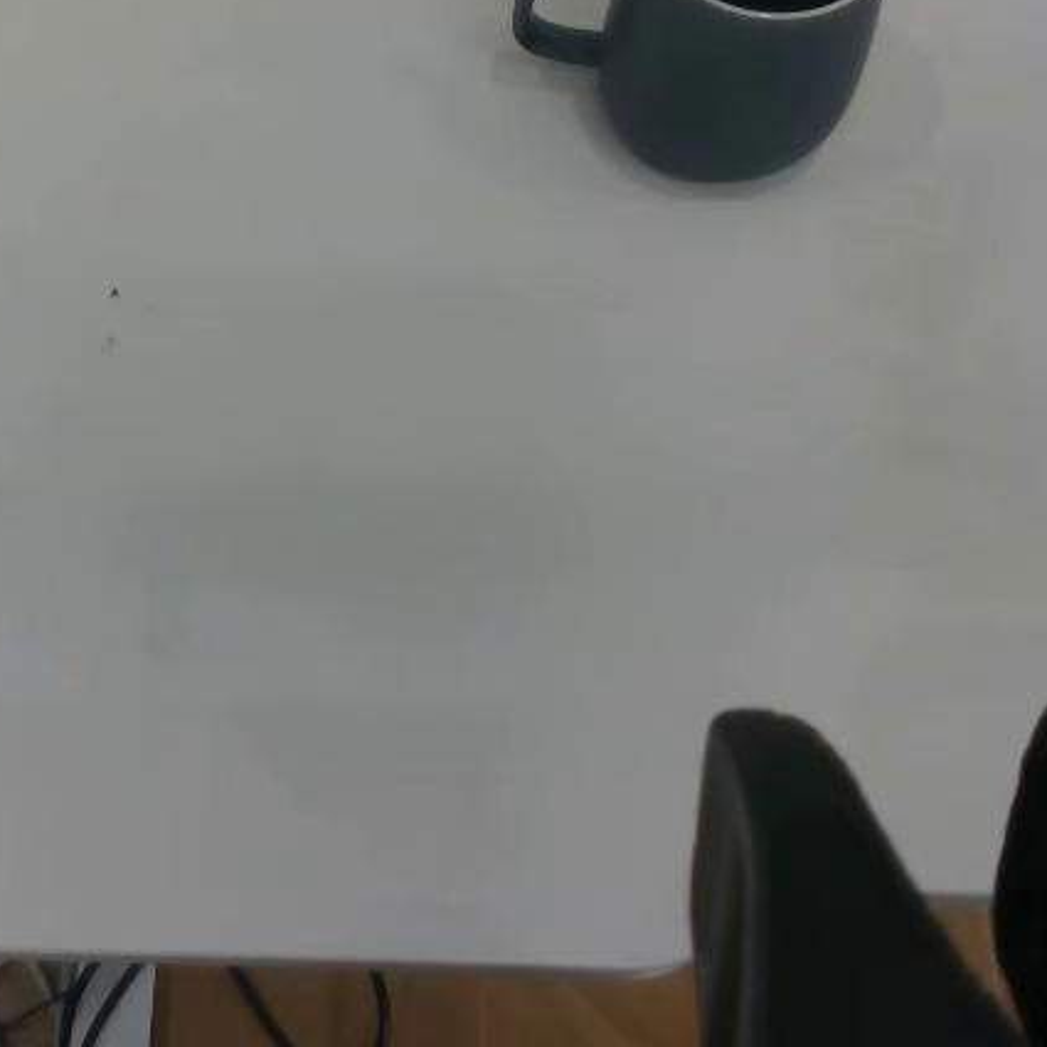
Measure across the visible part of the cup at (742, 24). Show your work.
Actual size ≈ 13.6 cm
Opposite edges: (513, 24), (875, 24)
Size in the image = 875 − 513 = 362 px
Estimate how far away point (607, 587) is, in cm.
50.3
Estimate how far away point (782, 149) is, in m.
0.55
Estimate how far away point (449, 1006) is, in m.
1.28
